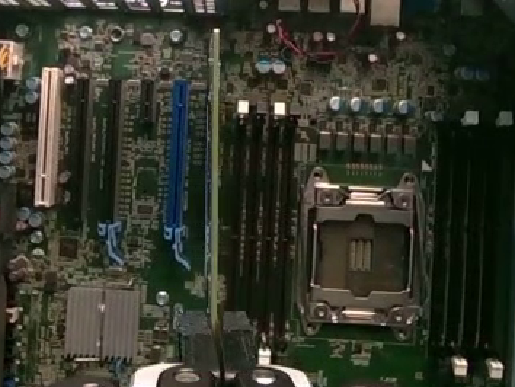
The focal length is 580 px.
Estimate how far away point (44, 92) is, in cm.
35.5
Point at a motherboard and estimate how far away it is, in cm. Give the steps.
Pixel: (290, 166)
Edge pixels: (17, 189), (509, 208)
Apparent span = sqrt((509 - 17)^2 + (208 - 189)^2) = 492 px
Real span ≈ 30.7 cm
Depth = focal length * real span / apparent span = 580 * 30.7 / 492 = 36.2 cm
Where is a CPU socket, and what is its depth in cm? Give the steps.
Pixel: (357, 262)
Edge pixels: (357, 323), (361, 187)
Apparent span = sqrt((361 - 357)^2 + (323 - 187)^2) = 136 px
Real span ≈ 8.3 cm
Depth = focal length * real span / apparent span = 580 * 8.3 / 136 = 35.4 cm
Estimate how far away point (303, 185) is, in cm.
35.5
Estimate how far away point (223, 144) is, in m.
0.360
